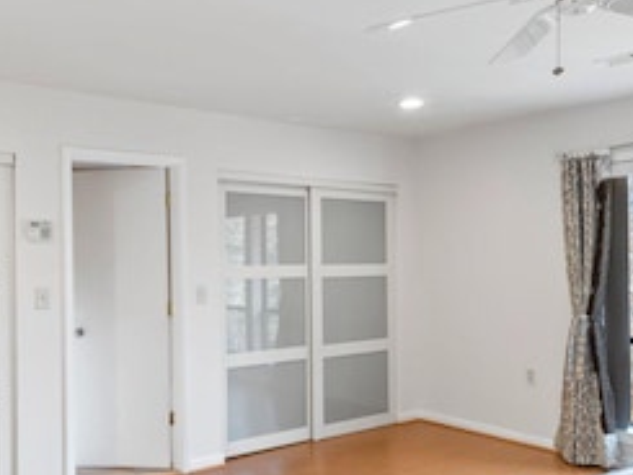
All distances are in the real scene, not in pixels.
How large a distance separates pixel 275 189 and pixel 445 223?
5.22ft

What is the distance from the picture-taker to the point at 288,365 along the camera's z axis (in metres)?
5.24

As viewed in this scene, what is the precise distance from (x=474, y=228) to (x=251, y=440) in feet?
8.14

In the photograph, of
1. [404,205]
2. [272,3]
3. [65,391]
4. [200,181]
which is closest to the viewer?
[272,3]

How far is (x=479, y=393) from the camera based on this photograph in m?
5.58

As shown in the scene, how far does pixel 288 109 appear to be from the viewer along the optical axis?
4776mm

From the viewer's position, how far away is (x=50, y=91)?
398 cm

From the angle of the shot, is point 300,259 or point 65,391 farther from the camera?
point 300,259

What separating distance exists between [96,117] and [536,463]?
12.4ft

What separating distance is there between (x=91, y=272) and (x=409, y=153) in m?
2.94

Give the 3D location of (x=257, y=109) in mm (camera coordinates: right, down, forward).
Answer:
(-435, -888, 4747)

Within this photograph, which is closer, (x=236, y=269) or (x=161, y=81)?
(x=161, y=81)

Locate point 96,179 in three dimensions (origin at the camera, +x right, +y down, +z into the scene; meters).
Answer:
(-1.58, -0.41, 4.74)

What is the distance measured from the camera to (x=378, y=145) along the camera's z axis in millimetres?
5824

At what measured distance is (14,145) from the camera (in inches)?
150

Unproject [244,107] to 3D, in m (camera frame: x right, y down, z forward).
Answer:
(-0.52, -0.89, 4.65)

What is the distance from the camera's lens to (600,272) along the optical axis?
15.6 feet

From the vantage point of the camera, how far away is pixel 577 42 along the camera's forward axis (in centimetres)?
347

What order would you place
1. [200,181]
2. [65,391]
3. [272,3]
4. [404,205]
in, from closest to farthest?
1. [272,3]
2. [65,391]
3. [200,181]
4. [404,205]

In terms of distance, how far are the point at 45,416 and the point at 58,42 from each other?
2.13m

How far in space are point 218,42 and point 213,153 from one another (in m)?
1.53

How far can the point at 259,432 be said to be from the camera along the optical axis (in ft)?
16.6

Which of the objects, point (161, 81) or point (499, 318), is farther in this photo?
point (499, 318)
